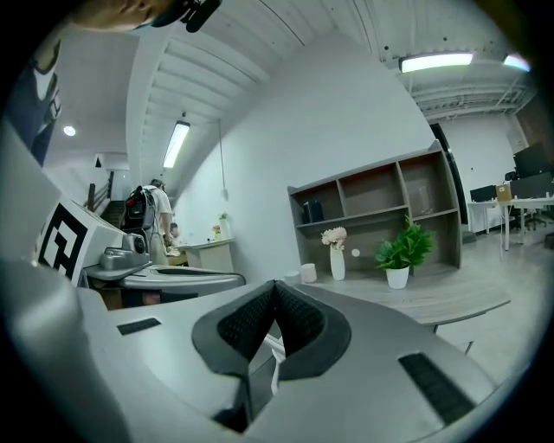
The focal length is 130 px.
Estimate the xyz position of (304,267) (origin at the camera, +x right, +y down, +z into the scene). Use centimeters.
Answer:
(15.7, 28.3, 72.9)

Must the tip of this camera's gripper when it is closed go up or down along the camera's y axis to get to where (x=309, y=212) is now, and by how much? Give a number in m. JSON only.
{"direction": "up", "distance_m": 0.095}

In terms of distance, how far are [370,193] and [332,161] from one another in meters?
0.31

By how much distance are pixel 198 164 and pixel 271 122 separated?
181.1cm

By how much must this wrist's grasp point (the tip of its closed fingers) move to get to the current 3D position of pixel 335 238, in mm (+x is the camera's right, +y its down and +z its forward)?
(297, 41, 510)

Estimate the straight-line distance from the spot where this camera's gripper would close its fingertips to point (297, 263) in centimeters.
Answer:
95.6

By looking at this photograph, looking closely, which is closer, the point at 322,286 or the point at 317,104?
the point at 322,286

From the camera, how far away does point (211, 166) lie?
1.81 metres

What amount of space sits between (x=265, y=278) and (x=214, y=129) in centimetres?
234.2

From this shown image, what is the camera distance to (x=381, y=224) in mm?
616

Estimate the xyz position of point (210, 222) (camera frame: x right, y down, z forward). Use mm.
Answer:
(-1025, 51, 1881)

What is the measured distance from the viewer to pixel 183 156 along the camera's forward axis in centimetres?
230.2

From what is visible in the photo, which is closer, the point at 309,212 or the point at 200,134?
the point at 309,212

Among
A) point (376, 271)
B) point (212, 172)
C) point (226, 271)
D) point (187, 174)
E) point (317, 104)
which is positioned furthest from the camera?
point (187, 174)

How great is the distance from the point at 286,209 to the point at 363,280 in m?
0.72

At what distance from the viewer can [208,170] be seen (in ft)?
6.19

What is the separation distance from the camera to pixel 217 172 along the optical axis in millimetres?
1686

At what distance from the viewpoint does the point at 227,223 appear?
1.53m

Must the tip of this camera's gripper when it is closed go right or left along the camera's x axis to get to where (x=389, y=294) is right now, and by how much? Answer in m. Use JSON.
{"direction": "right", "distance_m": 0.461}

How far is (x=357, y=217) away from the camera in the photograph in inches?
26.23

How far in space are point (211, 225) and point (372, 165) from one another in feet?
6.58

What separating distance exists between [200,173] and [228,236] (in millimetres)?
1432

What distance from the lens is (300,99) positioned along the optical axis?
847mm

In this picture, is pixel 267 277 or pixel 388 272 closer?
pixel 388 272

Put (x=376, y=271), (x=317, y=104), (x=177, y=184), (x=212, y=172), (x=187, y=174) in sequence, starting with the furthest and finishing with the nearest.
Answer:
(x=177, y=184) → (x=187, y=174) → (x=212, y=172) → (x=317, y=104) → (x=376, y=271)

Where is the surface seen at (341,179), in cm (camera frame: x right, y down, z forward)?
(35.1, -21.9, 65.5)

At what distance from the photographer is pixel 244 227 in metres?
1.37
